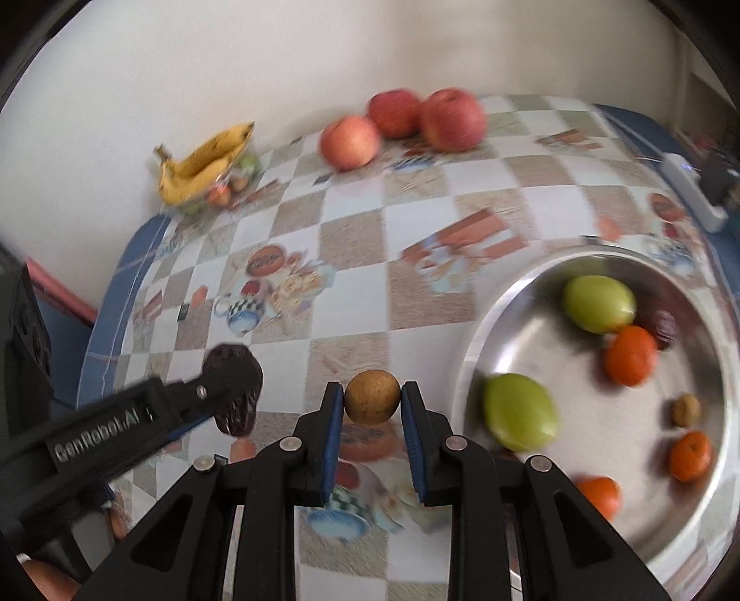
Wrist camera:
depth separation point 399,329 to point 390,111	76 mm
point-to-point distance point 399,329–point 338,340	49 mm
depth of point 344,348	217 mm
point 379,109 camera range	288 mm
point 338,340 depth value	221 mm
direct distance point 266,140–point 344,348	431 mm
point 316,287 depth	250 mm
